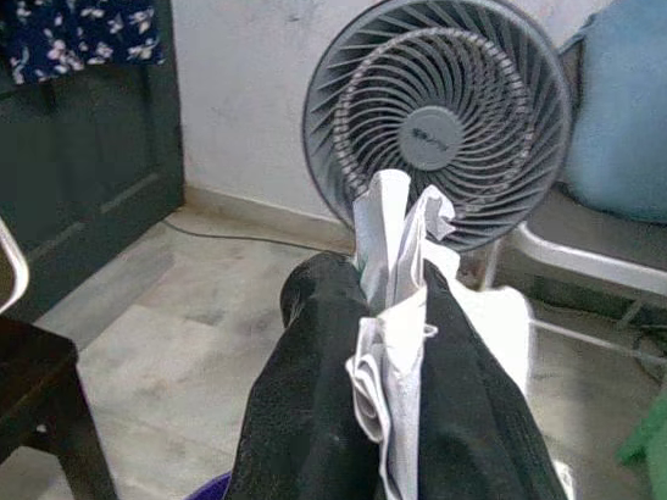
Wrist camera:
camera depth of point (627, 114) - 955 millimetres.
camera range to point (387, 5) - 449 millimetres.
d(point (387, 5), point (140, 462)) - 822 millimetres.
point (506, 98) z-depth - 462 millimetres.
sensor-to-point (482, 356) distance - 64 millimetres.
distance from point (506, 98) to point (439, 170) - 88 millimetres.
